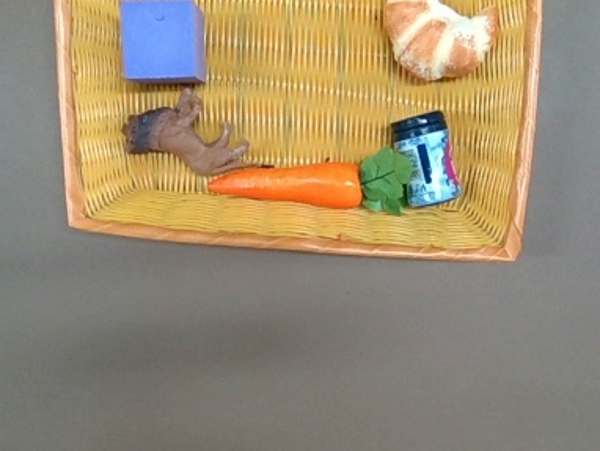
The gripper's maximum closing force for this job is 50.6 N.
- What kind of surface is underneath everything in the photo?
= A plain grey surface
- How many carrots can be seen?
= Just one
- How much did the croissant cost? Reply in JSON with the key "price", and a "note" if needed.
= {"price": null, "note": "can't tell the price from the photo"}
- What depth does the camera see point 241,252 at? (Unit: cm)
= 58.4
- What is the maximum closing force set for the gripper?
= 50.6 N
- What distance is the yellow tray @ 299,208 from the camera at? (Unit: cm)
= 56.1
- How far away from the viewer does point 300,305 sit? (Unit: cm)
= 58.7
